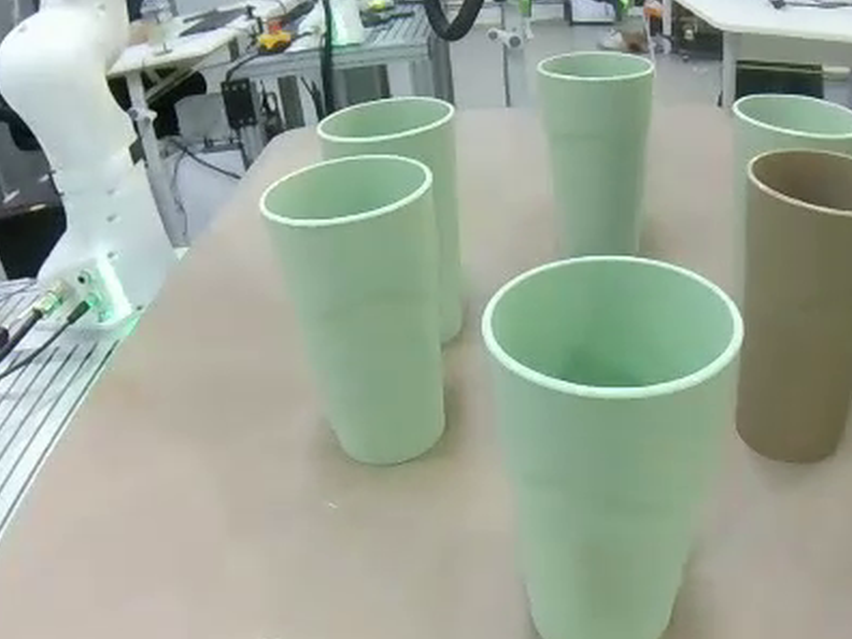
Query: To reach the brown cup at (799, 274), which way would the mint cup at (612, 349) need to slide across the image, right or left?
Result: right
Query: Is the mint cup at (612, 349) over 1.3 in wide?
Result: yes
